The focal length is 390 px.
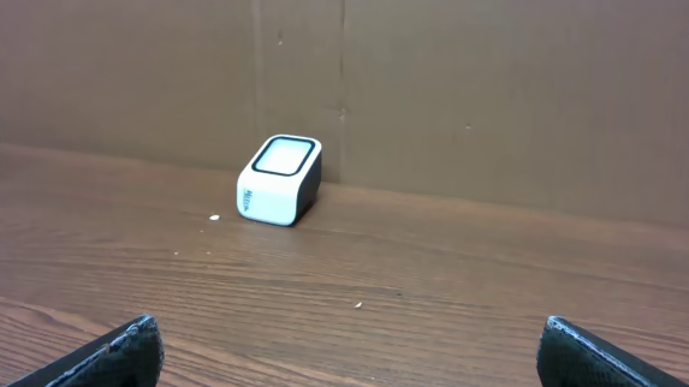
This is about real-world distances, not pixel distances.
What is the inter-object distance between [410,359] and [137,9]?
2.253ft

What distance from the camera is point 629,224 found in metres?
0.553

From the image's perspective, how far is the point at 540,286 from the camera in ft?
1.374

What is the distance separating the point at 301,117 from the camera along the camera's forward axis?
64.6 cm

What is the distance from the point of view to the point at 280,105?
0.647 m

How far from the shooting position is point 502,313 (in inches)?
14.95

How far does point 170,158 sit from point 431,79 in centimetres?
50.7

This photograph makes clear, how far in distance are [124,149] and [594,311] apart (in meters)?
0.816

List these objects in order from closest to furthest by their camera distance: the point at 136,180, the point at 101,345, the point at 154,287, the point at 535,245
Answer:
1. the point at 101,345
2. the point at 154,287
3. the point at 535,245
4. the point at 136,180

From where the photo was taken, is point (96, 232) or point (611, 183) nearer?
point (96, 232)

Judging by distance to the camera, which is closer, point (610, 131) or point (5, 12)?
point (610, 131)

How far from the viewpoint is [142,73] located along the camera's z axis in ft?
2.289

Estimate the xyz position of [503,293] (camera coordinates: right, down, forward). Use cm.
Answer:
(16.7, 10.6, 40.7)

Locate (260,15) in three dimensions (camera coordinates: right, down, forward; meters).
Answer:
(-0.130, -0.275, 0.599)

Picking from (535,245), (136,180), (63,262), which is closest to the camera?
(63,262)

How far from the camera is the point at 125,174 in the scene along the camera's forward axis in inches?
26.68

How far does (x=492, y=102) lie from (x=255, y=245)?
384mm

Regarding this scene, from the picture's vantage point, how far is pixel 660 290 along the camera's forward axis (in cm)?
41.7

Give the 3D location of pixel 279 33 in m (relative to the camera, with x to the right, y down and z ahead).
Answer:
(-0.100, -0.248, 0.602)

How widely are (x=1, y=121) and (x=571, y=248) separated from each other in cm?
111.4

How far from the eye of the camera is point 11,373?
305 mm

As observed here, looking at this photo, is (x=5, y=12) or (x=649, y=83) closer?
(x=649, y=83)

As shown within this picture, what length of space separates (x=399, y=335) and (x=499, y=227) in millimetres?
259
